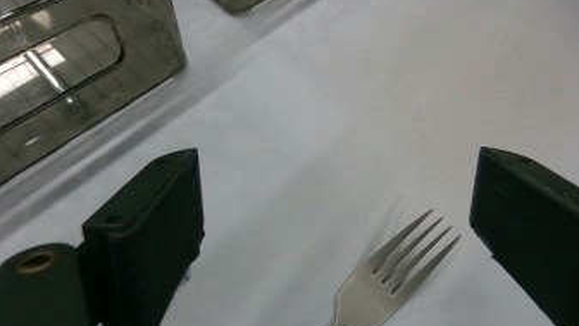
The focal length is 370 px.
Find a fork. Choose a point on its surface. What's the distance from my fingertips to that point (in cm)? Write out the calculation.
Where the fingertips would meet: pixel (342, 164), depth ≈ 11.2 cm
Fork: pixel (378, 288), depth ≈ 16.9 cm
Forward = object depth − fingertip depth = 16.9 − 11.2 = 5.7 cm
Right of the fingertips ≈ 2.2 cm
Down from the fingertips ≈ 6.0 cm
Distance = √(forward² + right² + down²) = √(5.7² + 2.2² + 6.0²) = 8.6 cm
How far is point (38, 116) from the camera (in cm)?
16.5
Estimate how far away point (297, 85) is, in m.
0.222
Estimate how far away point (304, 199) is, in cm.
18.8
